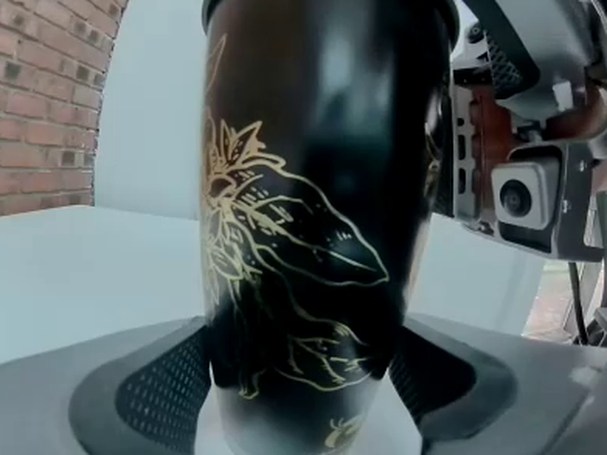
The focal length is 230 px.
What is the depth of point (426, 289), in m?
0.501
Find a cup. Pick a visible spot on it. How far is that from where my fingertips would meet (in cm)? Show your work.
Where the fingertips would meet: at (314, 309), depth: about 11.0 cm
Cup: at (329, 17), depth: about 5.1 cm
Ahead = object depth - fingertip depth = 5.1 - 11.0 = -5.9 cm
Right of the fingertips: about 0.0 cm
Down from the fingertips: about -10.1 cm
Straight-line distance = sqrt(ahead^2 + right^2 + down^2) = sqrt((-5.9)^2 + 0.0^2 + (-10.1)^2) = 11.7 cm
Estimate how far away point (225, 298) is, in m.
0.073
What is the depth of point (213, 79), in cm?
6.6
